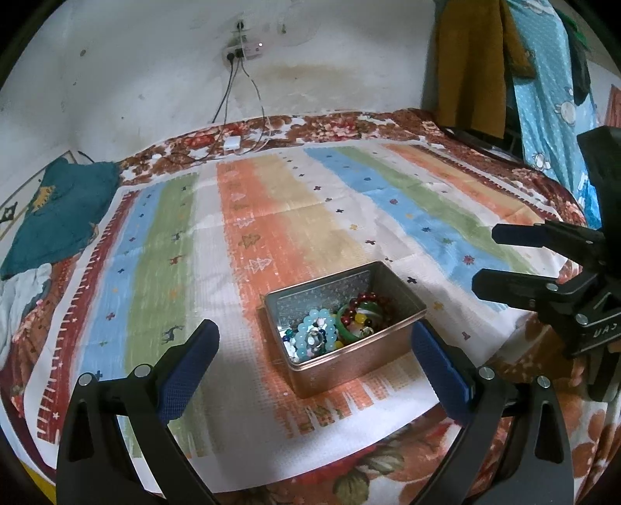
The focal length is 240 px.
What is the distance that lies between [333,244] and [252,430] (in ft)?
1.002

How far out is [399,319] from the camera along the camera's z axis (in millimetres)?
252

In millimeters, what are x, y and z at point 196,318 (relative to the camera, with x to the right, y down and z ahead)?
(-156, 81, 279)

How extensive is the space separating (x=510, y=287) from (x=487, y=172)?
0.956 meters

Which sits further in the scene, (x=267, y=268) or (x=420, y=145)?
(x=420, y=145)

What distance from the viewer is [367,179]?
0.610 metres

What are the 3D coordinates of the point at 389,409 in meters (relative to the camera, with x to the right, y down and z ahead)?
(0.074, 0.151, 0.192)

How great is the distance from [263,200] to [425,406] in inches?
19.57

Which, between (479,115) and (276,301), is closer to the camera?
(276,301)

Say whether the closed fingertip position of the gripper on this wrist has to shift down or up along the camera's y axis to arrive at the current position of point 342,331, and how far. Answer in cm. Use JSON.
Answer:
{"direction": "down", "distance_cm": 4.9}

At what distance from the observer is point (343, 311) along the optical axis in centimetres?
27.7

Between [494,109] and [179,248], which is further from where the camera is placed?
[494,109]

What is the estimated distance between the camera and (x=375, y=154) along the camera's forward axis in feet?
2.620

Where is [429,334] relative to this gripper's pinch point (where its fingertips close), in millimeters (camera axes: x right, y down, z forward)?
(49, -1, -41)

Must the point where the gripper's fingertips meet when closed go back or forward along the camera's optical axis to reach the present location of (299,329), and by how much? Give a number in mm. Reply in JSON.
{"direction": "forward", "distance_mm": 130}

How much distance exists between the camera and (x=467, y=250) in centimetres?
37.4

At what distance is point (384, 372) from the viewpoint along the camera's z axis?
22.5 cm

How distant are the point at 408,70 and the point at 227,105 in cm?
106.3

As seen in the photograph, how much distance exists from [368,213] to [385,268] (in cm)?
23.7

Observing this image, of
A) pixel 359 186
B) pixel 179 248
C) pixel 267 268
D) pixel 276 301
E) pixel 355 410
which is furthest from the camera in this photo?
pixel 359 186

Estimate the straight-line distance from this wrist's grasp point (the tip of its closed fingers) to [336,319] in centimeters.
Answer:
14.5

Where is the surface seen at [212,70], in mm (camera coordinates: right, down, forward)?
(-464, -842, 762)

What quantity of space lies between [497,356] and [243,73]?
1.271m

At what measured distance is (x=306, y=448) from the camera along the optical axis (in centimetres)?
16.6

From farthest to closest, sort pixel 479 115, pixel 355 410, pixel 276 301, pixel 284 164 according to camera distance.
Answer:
pixel 479 115 > pixel 284 164 > pixel 276 301 > pixel 355 410

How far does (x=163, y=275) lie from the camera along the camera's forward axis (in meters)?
0.342

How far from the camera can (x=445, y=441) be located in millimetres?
157
